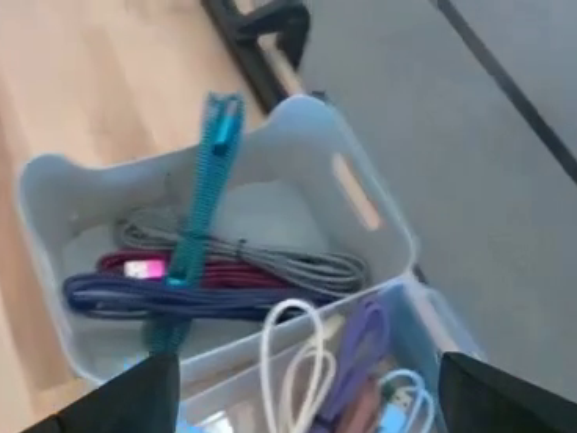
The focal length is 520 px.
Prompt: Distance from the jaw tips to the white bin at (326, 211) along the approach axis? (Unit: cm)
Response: 25.1

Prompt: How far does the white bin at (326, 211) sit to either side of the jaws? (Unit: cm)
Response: right 3.1

